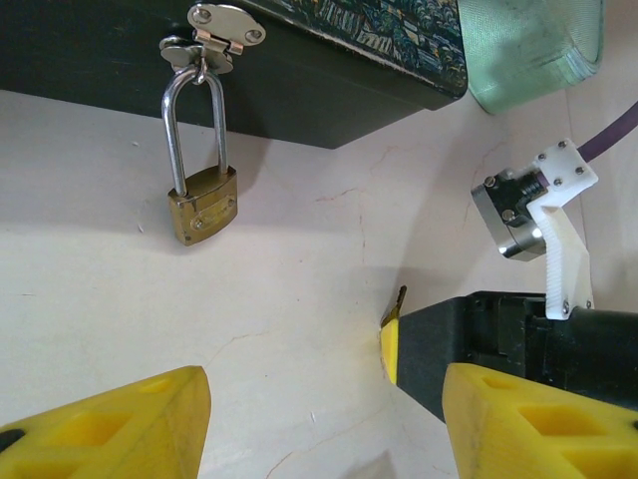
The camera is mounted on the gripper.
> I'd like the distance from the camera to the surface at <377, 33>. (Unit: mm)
About 142mm.
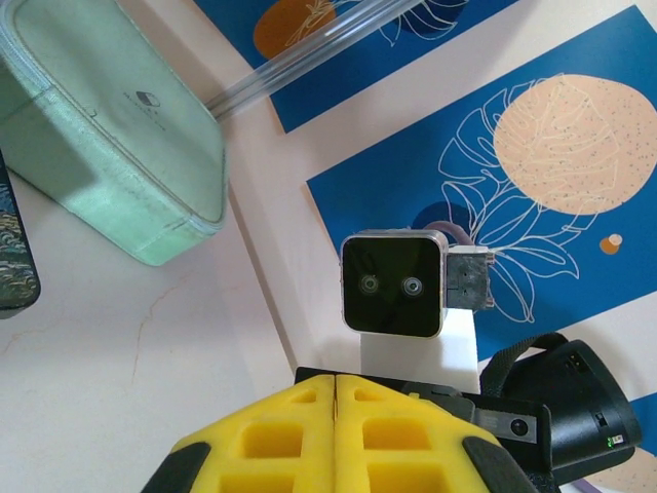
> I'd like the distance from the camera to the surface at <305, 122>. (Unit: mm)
About 801mm.
